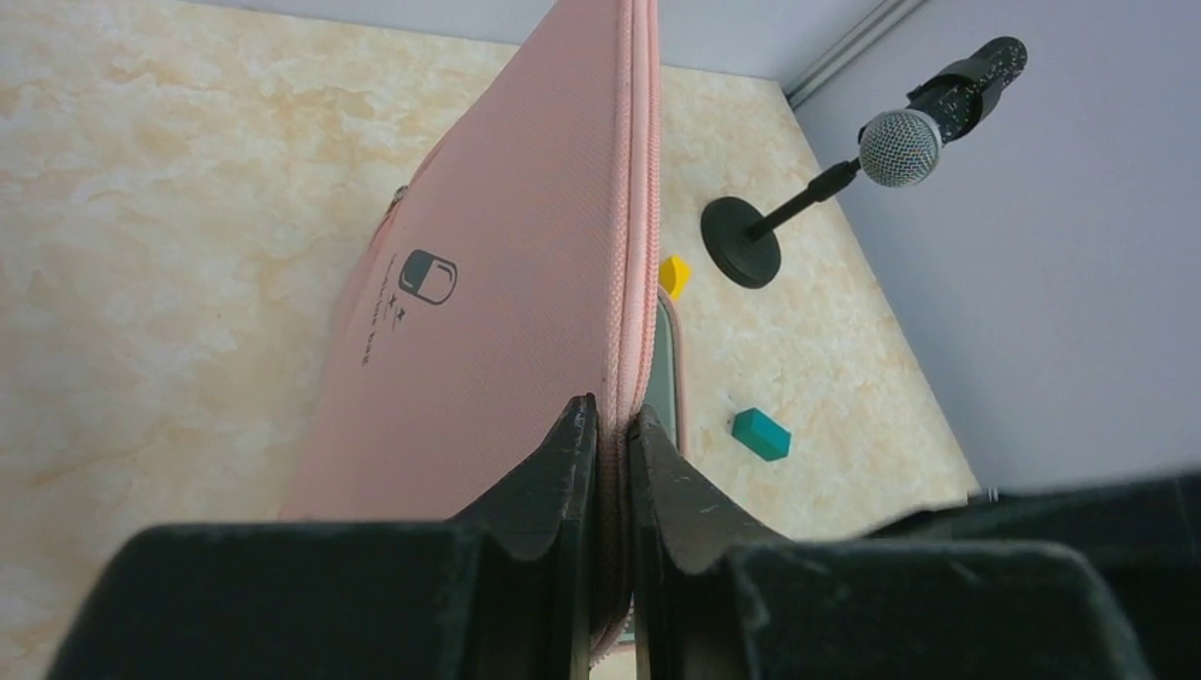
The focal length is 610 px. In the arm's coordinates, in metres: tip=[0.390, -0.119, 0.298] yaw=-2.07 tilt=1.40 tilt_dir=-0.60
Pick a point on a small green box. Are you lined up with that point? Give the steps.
Small green box: pixel (765, 438)
Where the gripper would land if lowered straight down: (610, 419)
Gap right in the image ~ 0.330 m
Gap up in the image ~ 0.139 m, after correcting for the viewing angle (in raw pixels, the point is below the landing spot)
Image right, in the arm's axes = (cos(yaw), sin(yaw)) = (cos(-2.07), sin(-2.07)) = (-0.479, -0.878)
Image up, in the arm's axes = (-sin(yaw), cos(yaw)) = (0.878, -0.479)
Move = gap right * image right + gap up * image up = 0.330 * (-0.479, -0.878) + 0.139 * (0.878, -0.479) = (-0.036, -0.356) m
Goal = tip + move = (0.390, -0.119) + (-0.036, -0.356) = (0.354, -0.475) m
Distance to move = sqrt((-0.036)**2 + (-0.356)**2) = 0.358 m
Lined up (within 0.02 m)? 0.358 >= 0.02, so no
